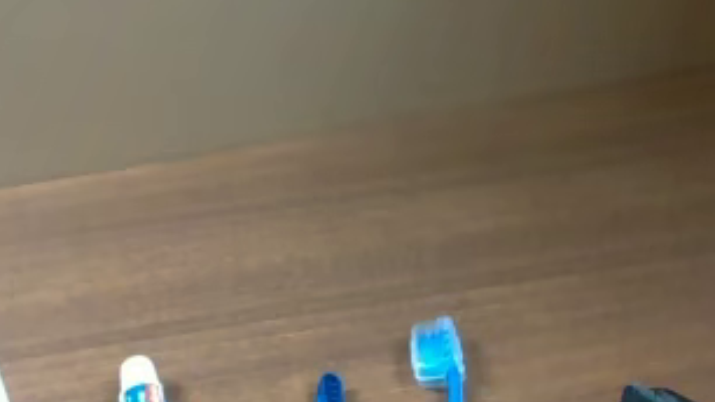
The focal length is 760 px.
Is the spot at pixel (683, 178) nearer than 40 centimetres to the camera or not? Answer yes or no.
no

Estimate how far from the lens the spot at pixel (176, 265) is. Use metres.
It's 0.479 metres away.

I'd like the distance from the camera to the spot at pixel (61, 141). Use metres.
Depth: 0.585 metres.

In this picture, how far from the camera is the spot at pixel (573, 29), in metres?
About 0.667 metres from the camera.

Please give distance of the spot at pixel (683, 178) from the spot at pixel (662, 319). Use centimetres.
The distance is about 16.2 centimetres.

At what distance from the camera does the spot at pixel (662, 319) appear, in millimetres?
413 millimetres from the camera.

